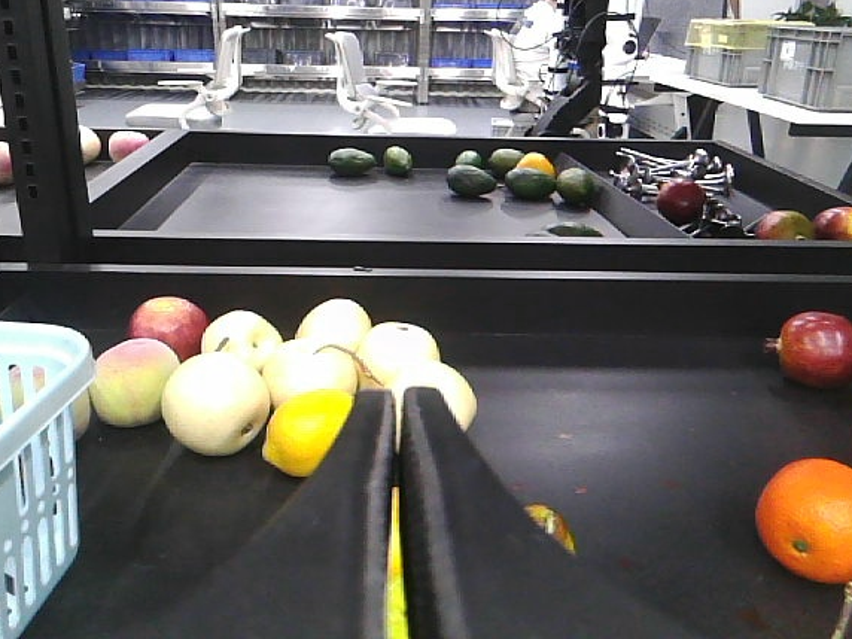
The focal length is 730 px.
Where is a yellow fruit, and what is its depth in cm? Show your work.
Position in the image: (304, 426)
Opposite edges: (280, 470), (324, 389)
Size in pixels = √((324 − 280)² + (470 − 389)²) = 92 px
True size ≈ 7.0 cm
Distance from the camera = focal length × true size / size in pixels = 730 × 7.0 / 92 = 55.5 cm
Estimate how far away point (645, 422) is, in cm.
67.6
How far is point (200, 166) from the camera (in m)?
1.559
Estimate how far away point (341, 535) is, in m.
0.075
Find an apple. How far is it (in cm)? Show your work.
Position in the image: (215, 404)
Opposite edges: (173, 372), (255, 434)
Size in pixels = √((255 − 173)² + (434 − 372)²) = 103 px
True size ≈ 8.4 cm
Distance from the camera = focal length × true size / size in pixels = 730 × 8.4 / 103 = 59.5 cm
